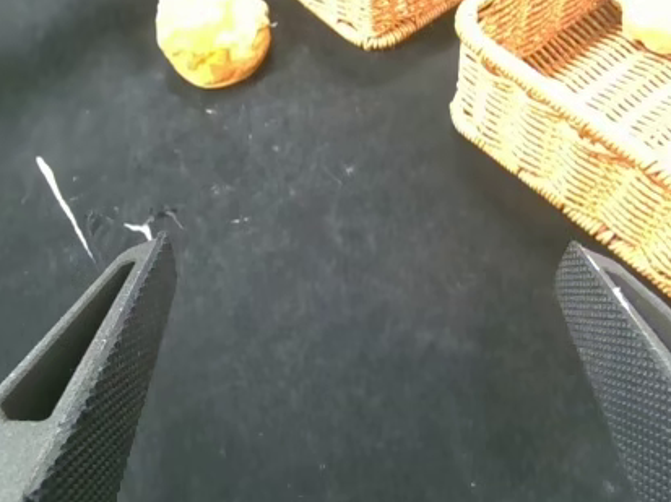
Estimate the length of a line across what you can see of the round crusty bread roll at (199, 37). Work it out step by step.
Physical span ≈ 7.7 cm
Endpoints: (156, 37), (270, 37)
Span in the image = 270 - 156 = 114 px
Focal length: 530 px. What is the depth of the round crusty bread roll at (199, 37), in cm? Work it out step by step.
Distance from the camera = focal length · physical span / span in the image = 530 · 7.7 / 114 = 35.8 cm
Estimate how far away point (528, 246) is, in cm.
28.0
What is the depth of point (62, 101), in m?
0.399
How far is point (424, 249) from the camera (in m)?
0.290
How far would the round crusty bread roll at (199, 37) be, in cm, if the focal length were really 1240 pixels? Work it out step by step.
Distance from the camera = focal length · physical span / span in the image = 1240 · 7.7 / 114 = 83.8 cm
